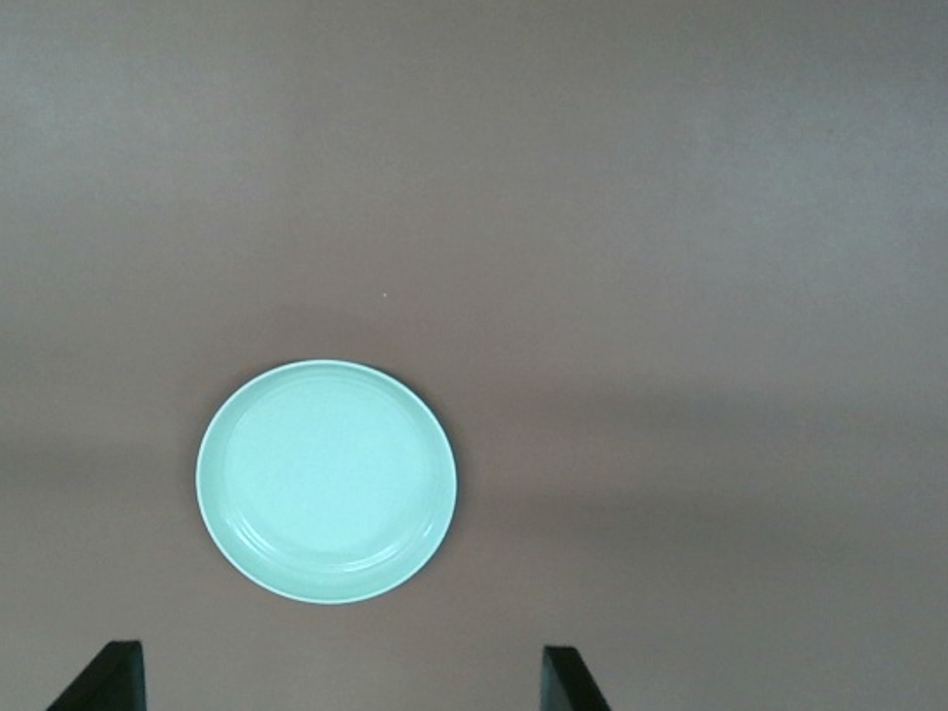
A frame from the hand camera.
The separation between the fingertips and the blue plate at (325, 472) measures 375 mm.
